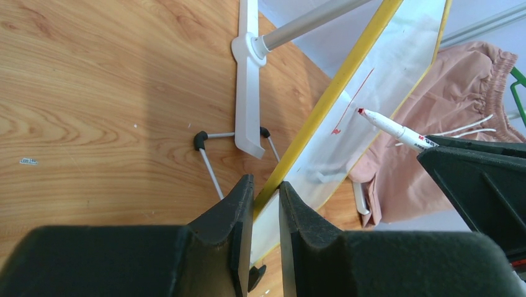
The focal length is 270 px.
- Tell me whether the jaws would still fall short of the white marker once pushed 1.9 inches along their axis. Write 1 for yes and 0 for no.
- 0
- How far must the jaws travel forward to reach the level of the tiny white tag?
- 0.6 inches
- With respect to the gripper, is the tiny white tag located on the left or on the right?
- Left
